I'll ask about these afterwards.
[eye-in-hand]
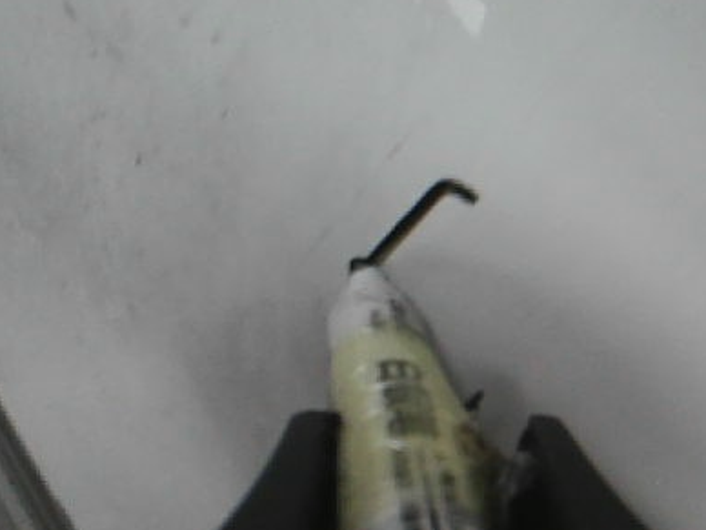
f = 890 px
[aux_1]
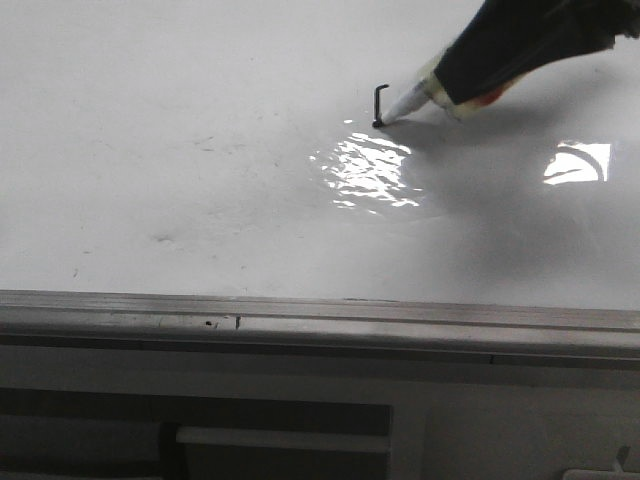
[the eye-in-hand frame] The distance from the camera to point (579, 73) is 14.5 centimeters.
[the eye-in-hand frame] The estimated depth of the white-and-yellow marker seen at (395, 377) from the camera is 10.4 centimeters.
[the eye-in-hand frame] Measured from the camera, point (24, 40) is 21.9 centimeters away.
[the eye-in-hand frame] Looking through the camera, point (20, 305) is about 22.4 centimeters away.
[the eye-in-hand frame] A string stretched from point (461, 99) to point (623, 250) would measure 4.0 centimeters.
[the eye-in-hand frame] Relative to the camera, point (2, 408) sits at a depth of 22.9 centimeters.
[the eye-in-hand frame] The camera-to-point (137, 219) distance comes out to 20.2 centimeters.
